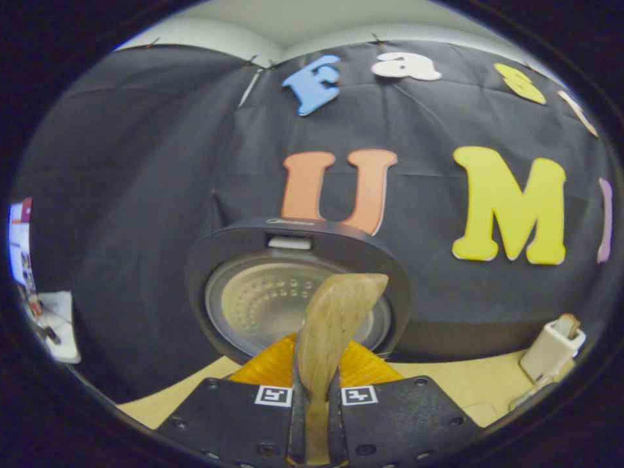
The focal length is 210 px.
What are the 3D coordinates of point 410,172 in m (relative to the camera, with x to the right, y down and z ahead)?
(0.225, -0.165, 0.441)

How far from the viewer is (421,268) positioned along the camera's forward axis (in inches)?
16.89

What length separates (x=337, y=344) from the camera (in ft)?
0.246

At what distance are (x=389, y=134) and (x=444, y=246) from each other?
0.325m

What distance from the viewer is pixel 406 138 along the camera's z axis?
0.440 metres

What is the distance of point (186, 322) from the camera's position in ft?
2.148

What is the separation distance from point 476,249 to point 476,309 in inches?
6.36

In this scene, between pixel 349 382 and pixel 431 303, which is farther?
pixel 431 303

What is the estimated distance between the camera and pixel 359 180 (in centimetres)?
48.3

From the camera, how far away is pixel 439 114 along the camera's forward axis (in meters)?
0.406

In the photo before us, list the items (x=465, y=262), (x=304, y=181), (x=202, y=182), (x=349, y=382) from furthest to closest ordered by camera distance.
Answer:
(x=202, y=182) > (x=304, y=181) > (x=465, y=262) > (x=349, y=382)

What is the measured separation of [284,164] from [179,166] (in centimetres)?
45.9

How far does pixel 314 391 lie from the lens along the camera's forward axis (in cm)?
6.9

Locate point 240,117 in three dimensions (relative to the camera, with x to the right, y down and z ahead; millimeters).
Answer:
(-251, -481, 632)

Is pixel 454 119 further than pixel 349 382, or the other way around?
pixel 454 119

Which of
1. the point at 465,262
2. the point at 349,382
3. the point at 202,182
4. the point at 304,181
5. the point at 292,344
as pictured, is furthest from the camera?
the point at 202,182

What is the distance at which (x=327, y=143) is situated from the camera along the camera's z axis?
0.513 metres

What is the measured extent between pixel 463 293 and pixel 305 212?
443mm

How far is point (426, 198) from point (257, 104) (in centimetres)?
64.6

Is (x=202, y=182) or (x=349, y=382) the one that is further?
(x=202, y=182)

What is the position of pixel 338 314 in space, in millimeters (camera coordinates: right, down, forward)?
(11, 35, 77)

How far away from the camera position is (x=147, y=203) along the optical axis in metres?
0.663

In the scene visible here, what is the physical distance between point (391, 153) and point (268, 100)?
0.477 metres
